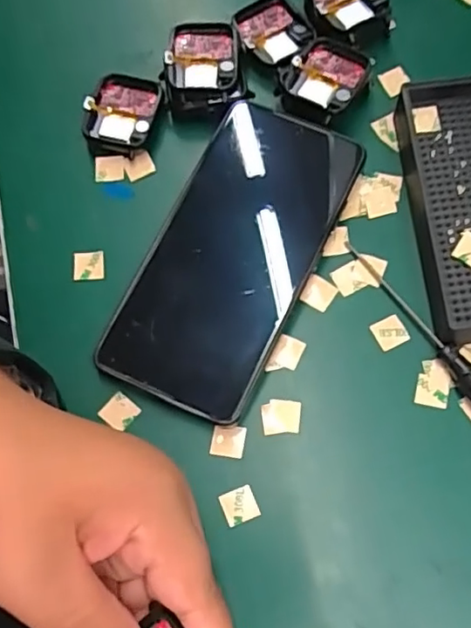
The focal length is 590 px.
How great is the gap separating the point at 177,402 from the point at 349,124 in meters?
0.169

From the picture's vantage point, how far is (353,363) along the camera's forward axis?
0.286 metres

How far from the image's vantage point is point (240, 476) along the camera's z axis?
0.878ft

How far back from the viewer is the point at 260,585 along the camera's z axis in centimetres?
24.8

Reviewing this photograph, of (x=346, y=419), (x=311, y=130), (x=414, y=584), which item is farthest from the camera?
(x=311, y=130)

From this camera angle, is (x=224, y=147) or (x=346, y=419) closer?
(x=346, y=419)

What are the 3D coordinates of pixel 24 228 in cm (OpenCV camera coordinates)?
(-11.0, -4.1, 33.4)

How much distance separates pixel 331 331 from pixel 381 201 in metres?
0.078

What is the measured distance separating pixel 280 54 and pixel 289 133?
61 millimetres

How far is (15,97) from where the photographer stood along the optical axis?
36.7 cm

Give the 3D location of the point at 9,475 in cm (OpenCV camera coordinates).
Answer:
(-7.5, 5.6, 19.6)

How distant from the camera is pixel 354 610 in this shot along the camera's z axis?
0.787ft

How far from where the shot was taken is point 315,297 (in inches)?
11.79

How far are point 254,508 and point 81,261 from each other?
0.513 feet

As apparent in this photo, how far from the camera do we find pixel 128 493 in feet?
0.673

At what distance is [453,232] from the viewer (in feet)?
0.961

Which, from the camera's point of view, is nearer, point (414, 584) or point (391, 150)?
point (414, 584)

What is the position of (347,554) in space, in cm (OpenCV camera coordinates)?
(5.2, 11.1, 25.0)

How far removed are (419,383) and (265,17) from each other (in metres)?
0.227

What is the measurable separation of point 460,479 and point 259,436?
3.80 inches

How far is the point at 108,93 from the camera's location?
1.147 ft

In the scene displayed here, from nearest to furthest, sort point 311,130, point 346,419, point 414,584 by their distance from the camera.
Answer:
1. point 414,584
2. point 346,419
3. point 311,130
